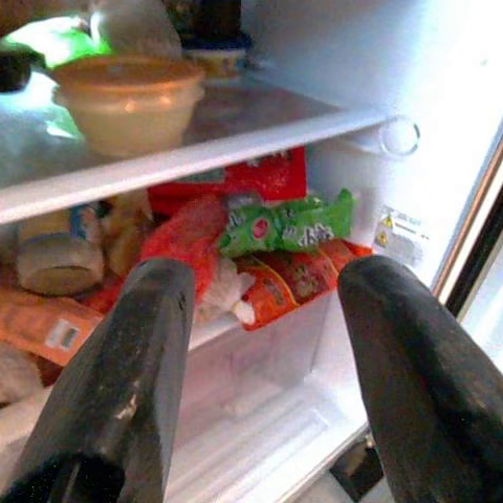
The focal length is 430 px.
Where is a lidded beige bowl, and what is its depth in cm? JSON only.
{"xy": [128, 100], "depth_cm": 30.9}
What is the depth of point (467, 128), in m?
0.445
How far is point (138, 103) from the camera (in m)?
0.312
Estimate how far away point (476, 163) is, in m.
0.450
